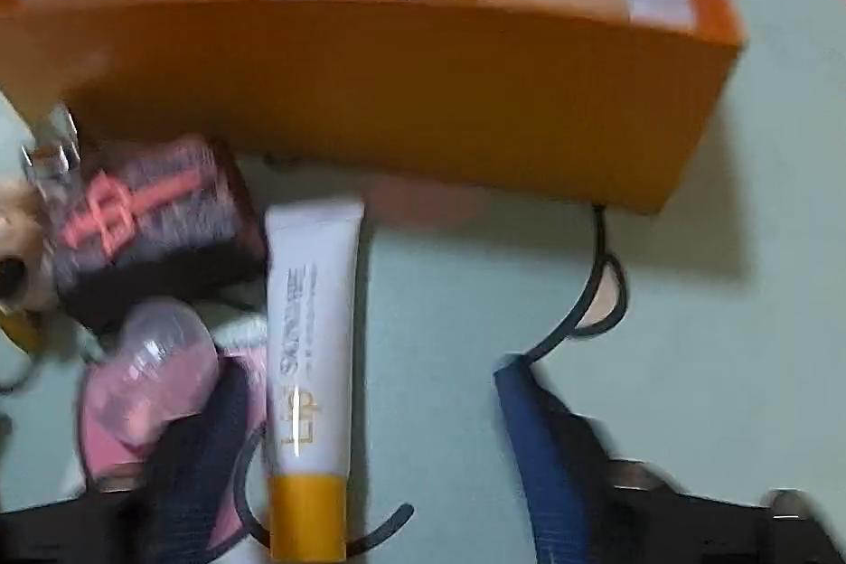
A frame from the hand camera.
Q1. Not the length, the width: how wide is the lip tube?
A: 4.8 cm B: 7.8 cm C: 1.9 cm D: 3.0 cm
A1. C

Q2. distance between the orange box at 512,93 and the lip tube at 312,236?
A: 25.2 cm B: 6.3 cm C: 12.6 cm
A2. B

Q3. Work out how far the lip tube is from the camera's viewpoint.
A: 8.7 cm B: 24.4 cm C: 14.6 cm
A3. C

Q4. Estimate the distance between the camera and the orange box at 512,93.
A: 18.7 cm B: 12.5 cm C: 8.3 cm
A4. B

